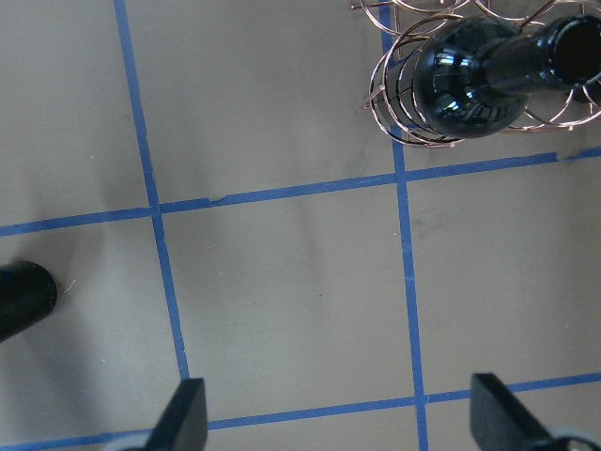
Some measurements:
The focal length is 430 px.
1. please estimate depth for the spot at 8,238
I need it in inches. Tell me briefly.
In camera coordinates, the spot at 8,238 has a depth of 17.2 in.
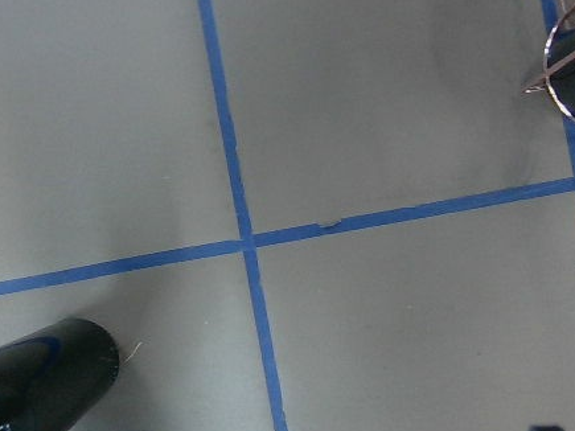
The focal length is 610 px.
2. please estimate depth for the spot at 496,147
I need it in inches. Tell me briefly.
In camera coordinates, the spot at 496,147 has a depth of 17.3 in.
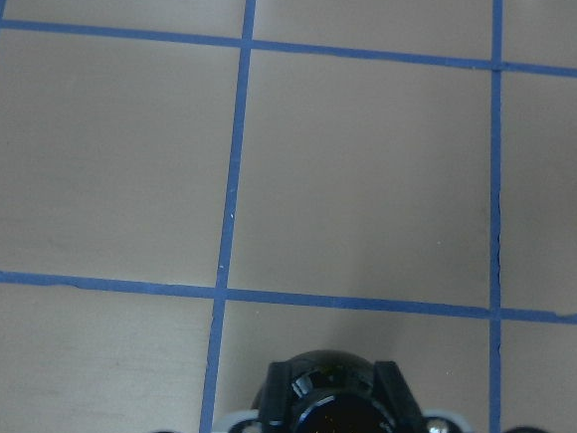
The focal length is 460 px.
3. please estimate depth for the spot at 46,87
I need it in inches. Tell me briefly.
In camera coordinates, the spot at 46,87 has a depth of 17.1 in.
